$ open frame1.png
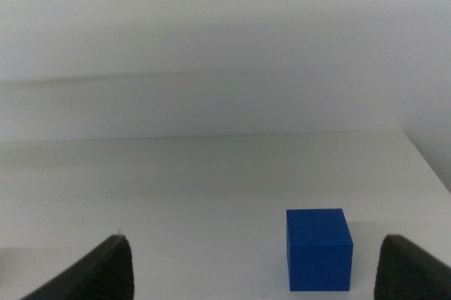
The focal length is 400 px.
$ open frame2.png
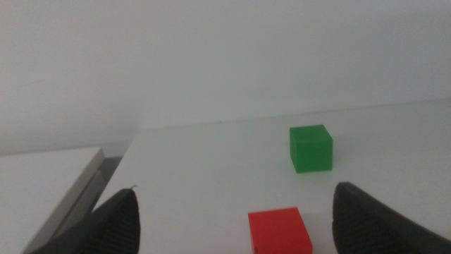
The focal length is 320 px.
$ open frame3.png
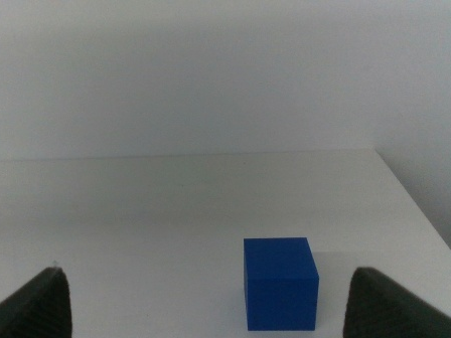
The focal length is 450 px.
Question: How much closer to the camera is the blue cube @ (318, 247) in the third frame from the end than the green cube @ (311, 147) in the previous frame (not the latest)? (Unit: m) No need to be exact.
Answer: 0.13 meters.

